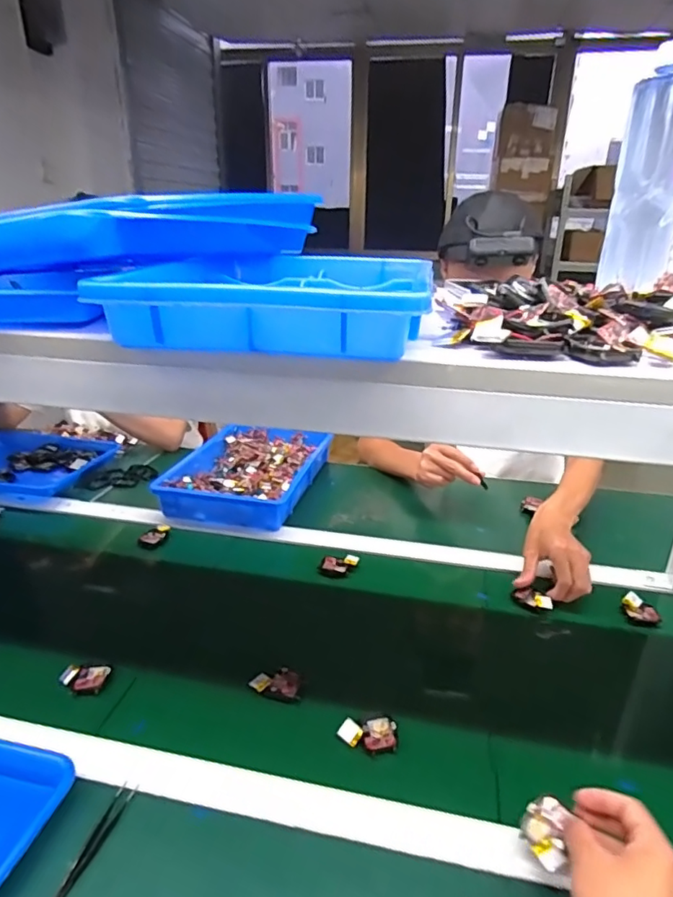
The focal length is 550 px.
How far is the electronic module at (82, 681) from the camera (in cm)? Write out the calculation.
Endpoints: (59, 678), (110, 677)
Physical size ≈ 5.9 cm
Size in the image = √((110 - 59)² + (678 - 677)²) = 51 px
Depth = focal length × physical size / size in the image = 550 × 5.9 / 51 = 63.6 cm
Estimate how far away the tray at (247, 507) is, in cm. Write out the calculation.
Endpoints: (150, 488), (332, 436)
Physical size ≈ 38.2 cm
Size in the image = √((332 - 150)² + (488 - 436)²) = 189 px
Depth = focal length × physical size / size in the image = 550 × 38.2 / 189 = 111.2 cm
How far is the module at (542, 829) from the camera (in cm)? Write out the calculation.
Endpoints: (551, 795), (546, 872)
Physical size ≈ 6.2 cm
Size in the image = √((551 - 546)² + (872 - 795)²) = 77 px
Depth = focal length × physical size / size in the image = 550 × 6.2 / 77 = 44.3 cm
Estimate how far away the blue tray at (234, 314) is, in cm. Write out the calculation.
Endpoints: (80, 299), (431, 308)
Physical size ≈ 29.1 cm
Size in the image = √((431 - 80)² + (308 - 299)²) = 351 px
Depth = focal length × physical size / size in the image = 550 × 29.1 / 351 = 45.6 cm
